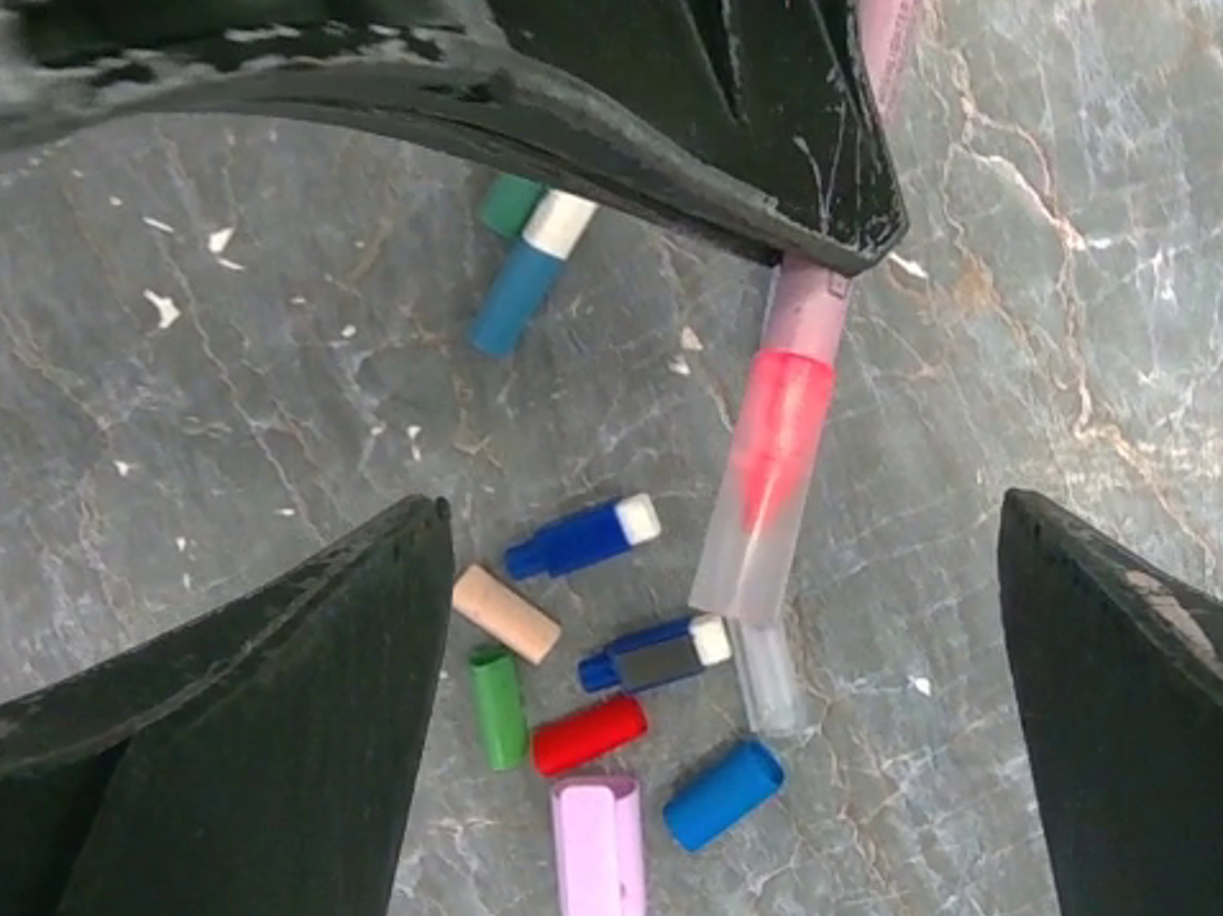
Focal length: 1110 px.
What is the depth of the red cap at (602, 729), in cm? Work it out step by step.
Real span ≈ 3.2 cm
Opposite edges: (533, 757), (643, 714)
Span in the image = sqrt((643 - 533)^2 + (757 - 714)^2) = 118 px
Distance from the camera = focal length * real span / span in the image = 1110 * 3.2 / 118 = 30.1 cm
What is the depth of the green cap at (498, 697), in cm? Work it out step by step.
Real span ≈ 3.4 cm
Opposite edges: (489, 648), (511, 769)
Span in the image = sqrt((511 - 489)^2 + (769 - 648)^2) = 123 px
Distance from the camera = focal length * real span / span in the image = 1110 * 3.4 / 123 = 30.7 cm
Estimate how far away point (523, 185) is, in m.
0.275
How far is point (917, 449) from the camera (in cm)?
28.7
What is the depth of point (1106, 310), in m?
0.279
